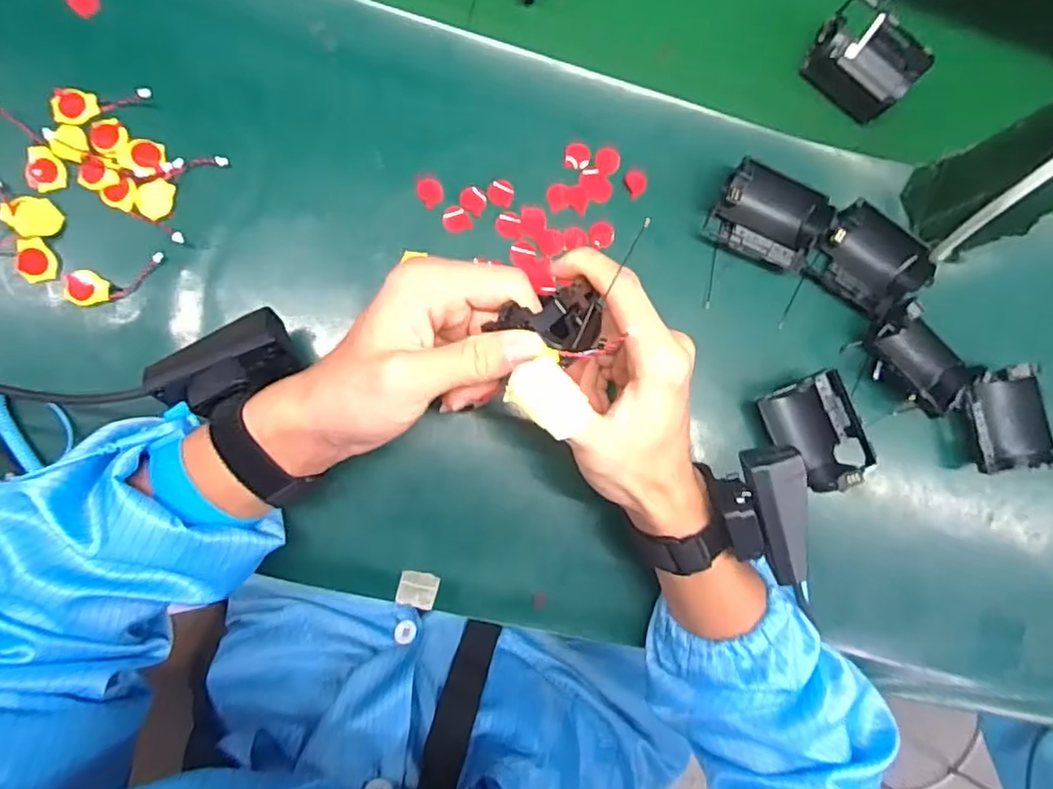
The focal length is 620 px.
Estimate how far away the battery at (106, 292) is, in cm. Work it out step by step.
Endpoints: (60, 283), (165, 259)
Real size ≈ 6.2 cm
Size in the image = sqrt((165 - 60)^2 + (283 - 259)^2) = 108 px
Distance from the camera = focal length * real size / size in the image = 620 * 6.2 / 108 = 35.6 cm
